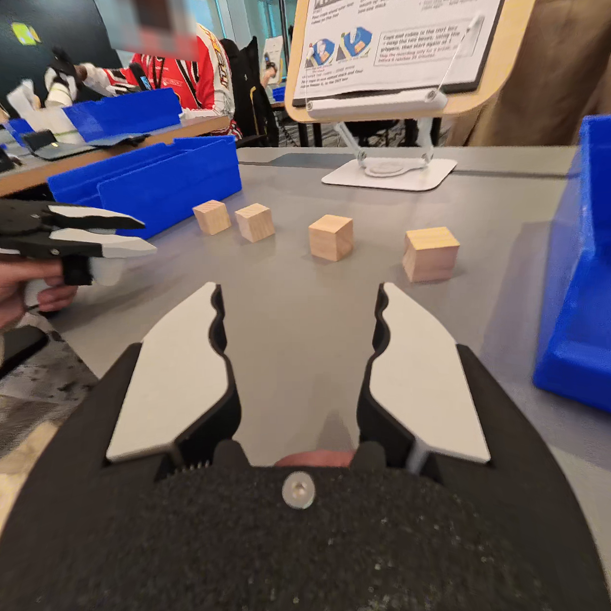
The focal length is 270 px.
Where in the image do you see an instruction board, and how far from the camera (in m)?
(398, 42), 0.368 m

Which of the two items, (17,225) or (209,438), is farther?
(17,225)

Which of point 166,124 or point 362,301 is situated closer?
point 362,301

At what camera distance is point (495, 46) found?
1.049ft

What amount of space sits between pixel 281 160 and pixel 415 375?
0.792 meters

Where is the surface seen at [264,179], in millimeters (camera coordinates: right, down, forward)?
(-96, -293, 629)

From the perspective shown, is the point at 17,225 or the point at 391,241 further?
the point at 391,241

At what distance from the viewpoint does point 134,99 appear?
82.9cm

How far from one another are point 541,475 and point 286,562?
5.3cm

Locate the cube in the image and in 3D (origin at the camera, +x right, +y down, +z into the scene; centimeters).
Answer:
(331, 238), at (2.9, -7.7, 31.1)

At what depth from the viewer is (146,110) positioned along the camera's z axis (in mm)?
866

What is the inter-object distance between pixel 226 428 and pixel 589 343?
0.841 ft

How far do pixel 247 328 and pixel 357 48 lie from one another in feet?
1.456

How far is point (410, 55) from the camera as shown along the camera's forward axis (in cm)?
36.4

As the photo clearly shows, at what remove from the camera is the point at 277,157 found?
0.781 m

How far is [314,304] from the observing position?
0.275m

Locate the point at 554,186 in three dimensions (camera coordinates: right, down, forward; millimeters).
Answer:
(358, -171, 394)

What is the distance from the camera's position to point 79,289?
0.365m

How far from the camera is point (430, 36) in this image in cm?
35.0
